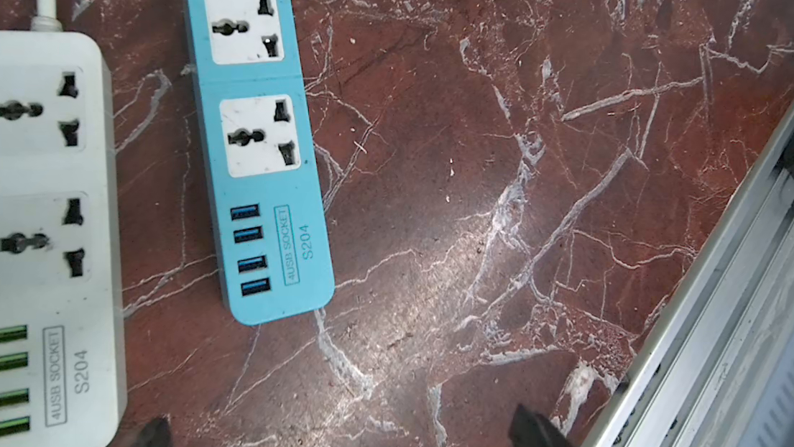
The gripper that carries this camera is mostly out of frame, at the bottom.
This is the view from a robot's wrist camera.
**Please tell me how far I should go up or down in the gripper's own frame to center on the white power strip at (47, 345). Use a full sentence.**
The up/down move of the end effector in its own frame that lines it up with the white power strip at (47, 345) is 5.5 cm down.

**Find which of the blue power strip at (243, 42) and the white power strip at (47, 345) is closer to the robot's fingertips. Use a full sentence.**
Between the white power strip at (47, 345) and the blue power strip at (243, 42), the end-of-arm tool is nearest to the white power strip.

